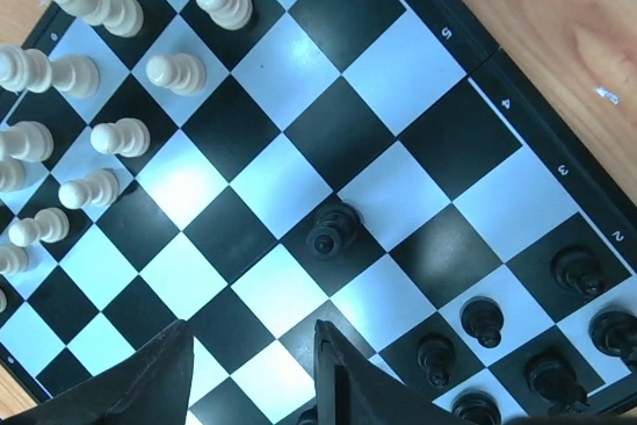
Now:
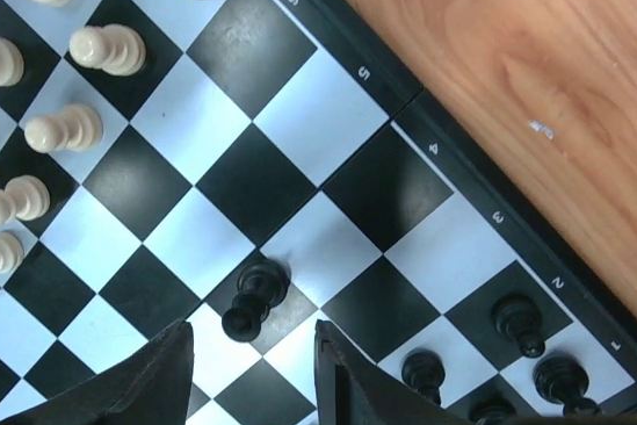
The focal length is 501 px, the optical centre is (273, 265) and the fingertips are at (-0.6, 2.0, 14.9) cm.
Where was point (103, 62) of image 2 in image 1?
[221, 9]
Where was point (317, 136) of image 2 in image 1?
[399, 90]
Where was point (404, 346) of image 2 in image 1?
[465, 293]
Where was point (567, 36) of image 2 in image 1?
[636, 9]
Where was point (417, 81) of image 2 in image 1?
[494, 42]
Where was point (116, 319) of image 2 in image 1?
[196, 257]
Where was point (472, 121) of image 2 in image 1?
[542, 84]
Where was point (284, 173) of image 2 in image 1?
[366, 123]
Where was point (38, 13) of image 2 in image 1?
out of view
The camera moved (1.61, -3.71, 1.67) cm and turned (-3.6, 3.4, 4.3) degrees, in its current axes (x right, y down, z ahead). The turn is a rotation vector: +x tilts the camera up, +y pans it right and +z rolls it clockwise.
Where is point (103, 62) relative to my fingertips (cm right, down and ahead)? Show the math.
Match in image 1: (221, 9)
Lens distortion: small
With the camera's turn undone = (221, 9) rotated by (3.6, -3.4, -4.3) degrees = (167, -29)
Disparity in y = -29 - 62 = -91 px
Pixels from centre = -29 - 265 = -294 px
Depth = (focal length * move down - pixels from centre * move ahead) / disparity = (501 * (-3.71) - (-294) * 1.67) / (-91) = (-1858.71 - (-490.98)) / (-91) = -1367.73 / (-91) = 15.0 cm
Right of the camera = (x - centre x) * depth / focal length = (103 - 273) * 15.0 / 501 = -5.1 cm
Down from the camera = (y - centre y) * depth / focal length = (62 - 265) * 15.0 / 501 = -6.1 cm
Offset = (right, down, depth) - fingertips = (-5.1, -6.1, 15.0) - (-0.6, 2.0, 14.9) = (-4.5, -8.1, 0.1) cm
Between the fingers? no
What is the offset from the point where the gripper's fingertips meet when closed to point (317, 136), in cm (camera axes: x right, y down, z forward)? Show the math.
Match in image 1: (399, 90)
Lens distortion: small
With the camera's turn undone = (399, 90) rotated by (3.6, -3.4, -4.3) degrees = (356, 48)
Disparity in y = 48 - 136 = -88 px
Pixels from centre = 48 - 265 = -217 px
Depth = (focal length * move down - pixels from centre * move ahead) / disparity = (501 * (-3.71) - (-217) * 1.67) / (-88) = (-1858.71 - (-362.39)) / (-88) = -1496.32 / (-88) = 17.0 cm
Right of the camera = (x - centre x) * depth / focal length = (317 - 273) * 17.0 / 501 = 1.5 cm
Down from the camera = (y - centre y) * depth / focal length = (136 - 265) * 17.0 / 501 = -4.4 cm
Offset = (right, down, depth) - fingertips = (1.5, -4.4, 17.0) - (-0.6, 2.0, 14.9) = (2.1, -6.4, 2.1) cm
Between the fingers? no
